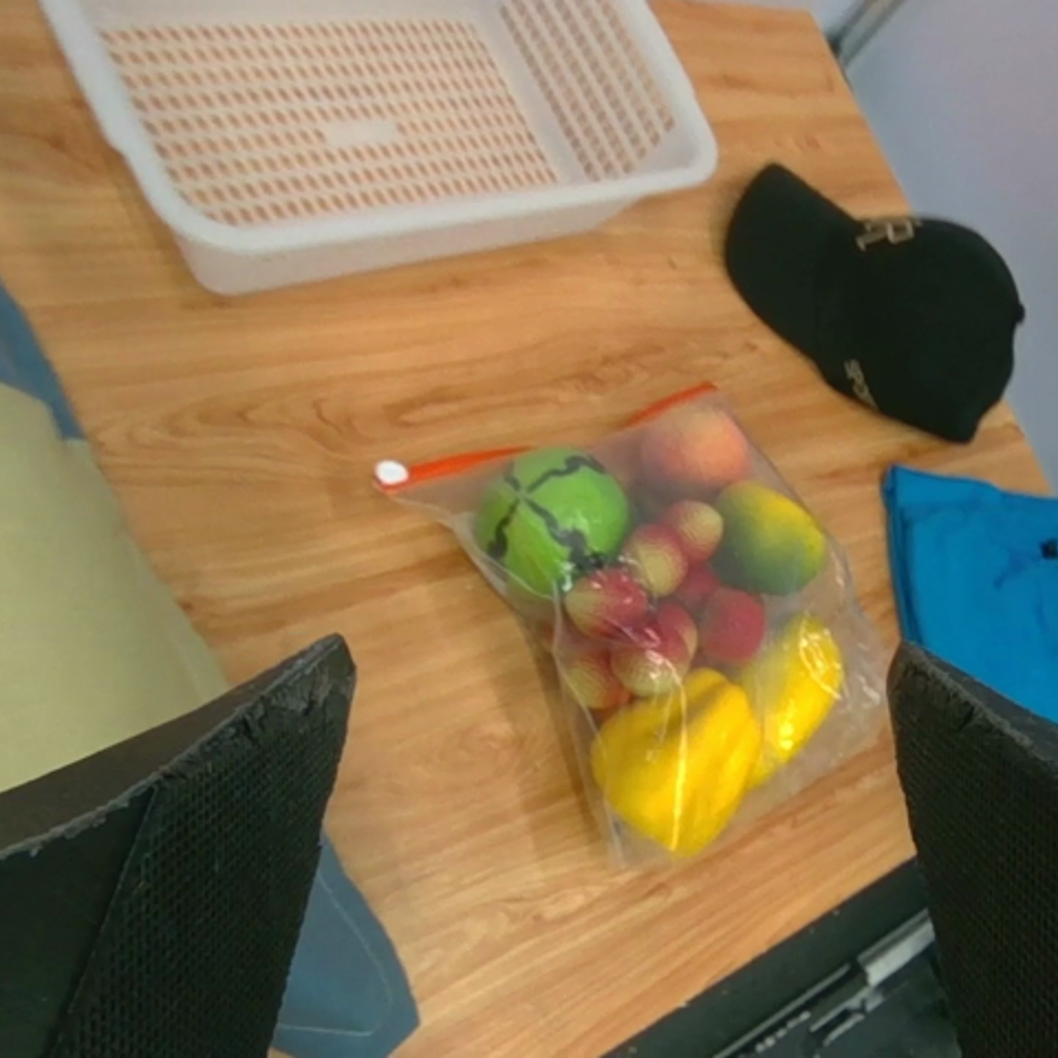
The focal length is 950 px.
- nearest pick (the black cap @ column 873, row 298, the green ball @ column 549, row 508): the green ball
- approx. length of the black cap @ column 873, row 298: 9 inches
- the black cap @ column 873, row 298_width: 5 inches
